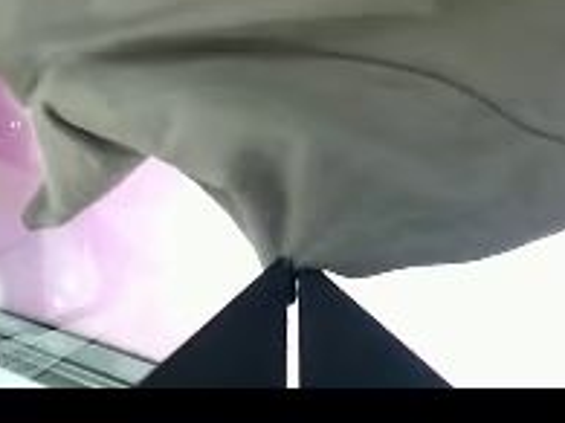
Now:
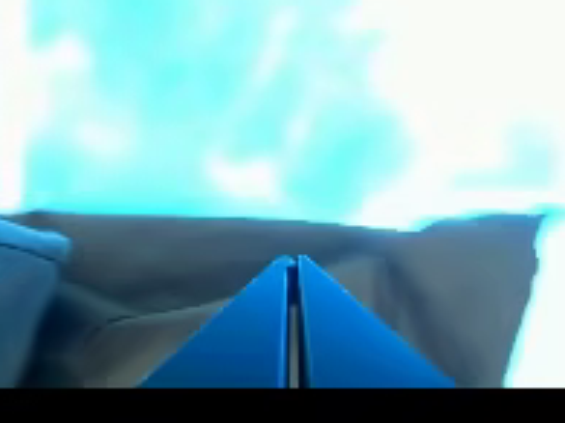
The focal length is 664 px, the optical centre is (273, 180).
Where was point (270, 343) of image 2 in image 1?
on the gripper
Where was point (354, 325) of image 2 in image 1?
on the gripper
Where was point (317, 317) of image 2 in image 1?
on the gripper
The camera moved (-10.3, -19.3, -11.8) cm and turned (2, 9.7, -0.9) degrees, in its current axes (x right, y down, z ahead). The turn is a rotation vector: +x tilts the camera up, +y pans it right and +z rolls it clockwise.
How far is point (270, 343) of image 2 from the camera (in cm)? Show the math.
Same point in image 1: it moves with the camera, so can't triangulate
Depth ~ 13.3 cm
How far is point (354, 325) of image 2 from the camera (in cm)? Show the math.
Same point in image 1: it moves with the camera, so can't triangulate
Depth ~ 12.1 cm
